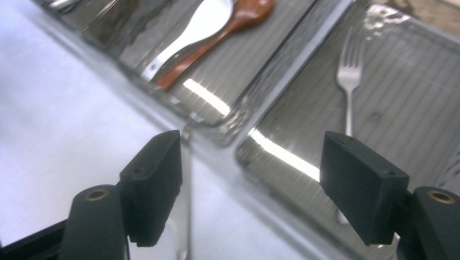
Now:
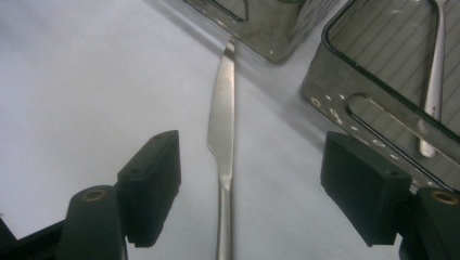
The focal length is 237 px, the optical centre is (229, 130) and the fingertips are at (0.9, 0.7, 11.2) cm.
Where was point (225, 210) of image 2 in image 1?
out of view
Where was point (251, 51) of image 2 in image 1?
[202, 136]
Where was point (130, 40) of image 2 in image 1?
[103, 129]
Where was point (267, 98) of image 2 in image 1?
[216, 177]
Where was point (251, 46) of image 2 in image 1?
[202, 132]
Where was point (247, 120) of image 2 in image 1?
[201, 197]
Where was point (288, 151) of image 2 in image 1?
[234, 223]
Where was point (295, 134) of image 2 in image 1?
[240, 208]
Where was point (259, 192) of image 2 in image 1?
out of view
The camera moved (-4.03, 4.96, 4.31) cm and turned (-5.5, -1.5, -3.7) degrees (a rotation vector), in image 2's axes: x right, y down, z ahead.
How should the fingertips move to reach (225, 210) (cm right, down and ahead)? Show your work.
Same point in image 1: out of view, so can't triangulate
Estimated depth ≈ 18.0 cm
Right of the camera = (x − centre x) × depth ÷ focal length = (225 − 229) × 18.0 ÷ 237 = -0.3 cm
Down from the camera = (y − centre y) × depth ÷ focal length = (210 − 130) × 18.0 ÷ 237 = 6.1 cm
Offset = (right, down, depth) − fingertips = (-0.3, 6.1, 18.0) − (0.9, 0.7, 11.2) = (-1.2, 5.4, 6.8) cm
Would the fingertips close on that exact spot? no
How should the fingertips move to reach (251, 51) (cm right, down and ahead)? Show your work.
Same point in image 1: (202, 136)
Lens distortion: small
Corrected for the turn = (202, 136) rotated by (5.5, 1.5, 3.7) degrees = (209, 112)
Disparity in y = 112 − 51 = 61 px
Pixels from centre = 112 − 130 = -18 px
Depth = (focal length × move down − pixels from centre × move ahead) ÷ disparity = (237 × 4.96 − (-18) × 4.31) ÷ 61 = (1175.52 − (-77.58)) ÷ 61 = 1253.1 ÷ 61 = 20.5 cm
Right of the camera = (x − centre x) × depth ÷ focal length = (251 − 229) × 20.5 ÷ 237 = 1.9 cm
Down from the camera = (y − centre y) × depth ÷ focal length = (51 − 130) × 20.5 ÷ 237 = -6.8 cm
Offset = (right, down, depth) − fingertips = (1.9, -6.8, 20.5) − (0.9, 0.7, 11.2) = (1.0, -7.5, 9.3) cm
Would the fingertips close on that exact spot? no
